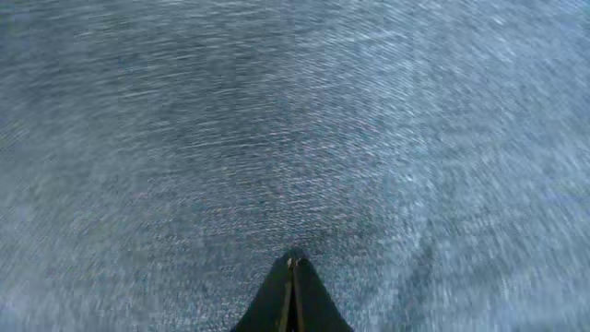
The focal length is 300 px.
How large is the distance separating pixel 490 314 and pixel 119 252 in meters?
0.13

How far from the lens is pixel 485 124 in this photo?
9.7 cm

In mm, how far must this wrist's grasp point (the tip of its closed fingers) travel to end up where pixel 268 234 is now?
15

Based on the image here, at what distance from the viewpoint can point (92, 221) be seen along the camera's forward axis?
97mm

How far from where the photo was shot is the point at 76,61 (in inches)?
3.68

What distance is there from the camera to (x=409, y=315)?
0.10 meters

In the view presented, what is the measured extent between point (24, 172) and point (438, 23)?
0.14 m

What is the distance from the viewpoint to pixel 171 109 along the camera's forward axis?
3.73 inches

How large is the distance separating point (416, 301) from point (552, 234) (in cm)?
5.1

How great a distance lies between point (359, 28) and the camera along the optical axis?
0.309ft

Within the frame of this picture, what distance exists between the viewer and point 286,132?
0.314ft

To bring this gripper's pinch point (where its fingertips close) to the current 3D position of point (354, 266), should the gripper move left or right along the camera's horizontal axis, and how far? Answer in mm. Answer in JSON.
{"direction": "right", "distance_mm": 21}

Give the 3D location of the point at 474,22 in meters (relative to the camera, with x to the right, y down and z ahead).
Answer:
(0.058, -0.046, 0.095)

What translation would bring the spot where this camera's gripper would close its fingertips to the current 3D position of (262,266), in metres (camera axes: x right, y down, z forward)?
(-0.010, -0.002, 0.003)

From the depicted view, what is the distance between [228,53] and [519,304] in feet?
0.42

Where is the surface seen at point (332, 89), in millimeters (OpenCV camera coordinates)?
(13, -24, 95)

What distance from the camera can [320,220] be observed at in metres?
0.10

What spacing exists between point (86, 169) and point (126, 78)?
0.03m

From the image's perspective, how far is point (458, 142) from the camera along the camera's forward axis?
0.10m

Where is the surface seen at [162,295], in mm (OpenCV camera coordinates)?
(-43, 43, 98)

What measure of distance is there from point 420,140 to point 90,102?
4.19 inches
